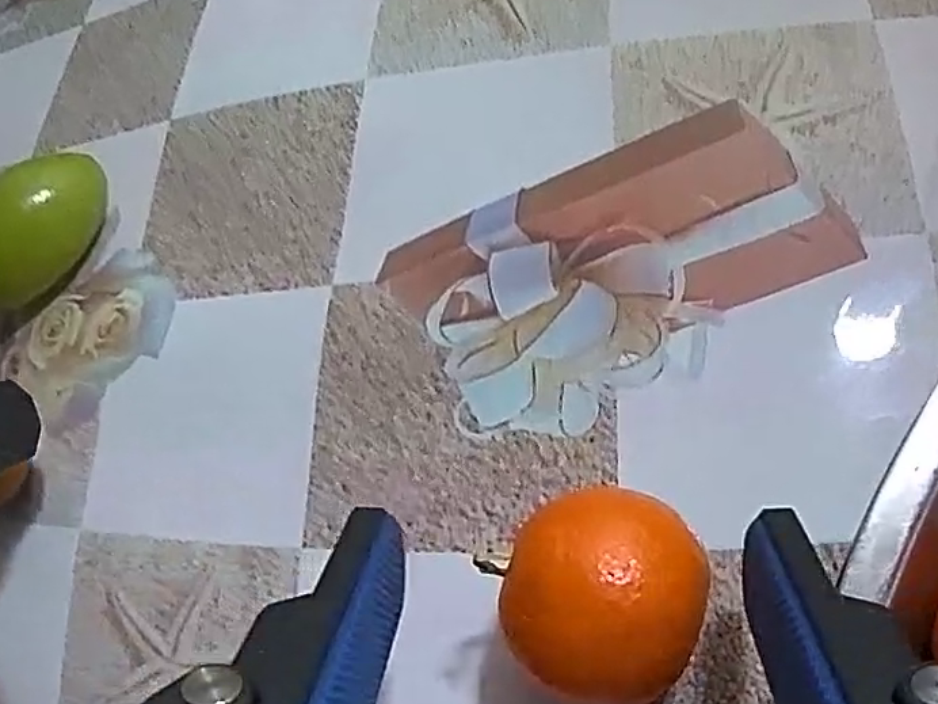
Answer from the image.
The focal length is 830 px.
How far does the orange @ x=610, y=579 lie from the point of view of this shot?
11.5 cm.
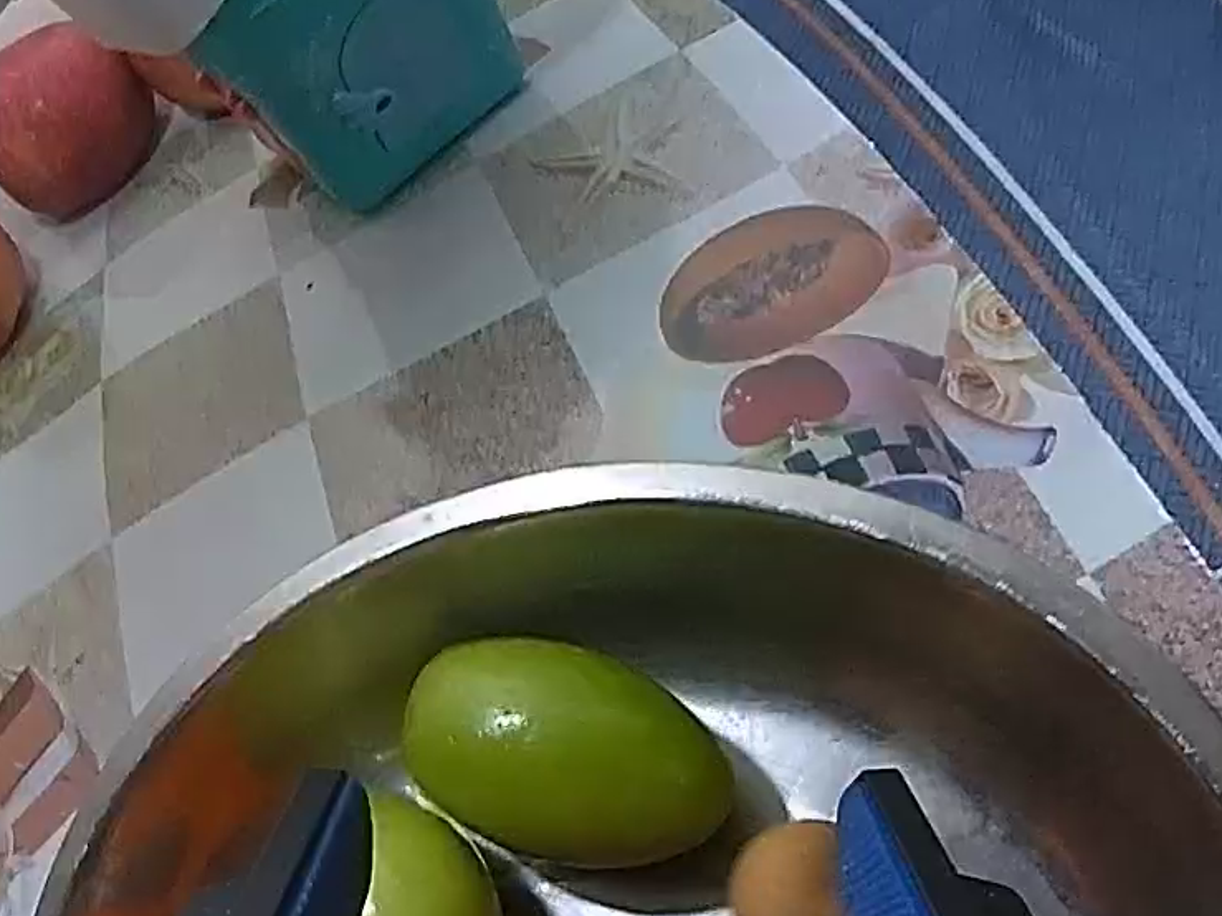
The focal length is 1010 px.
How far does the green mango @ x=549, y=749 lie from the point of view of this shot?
15.4 cm.
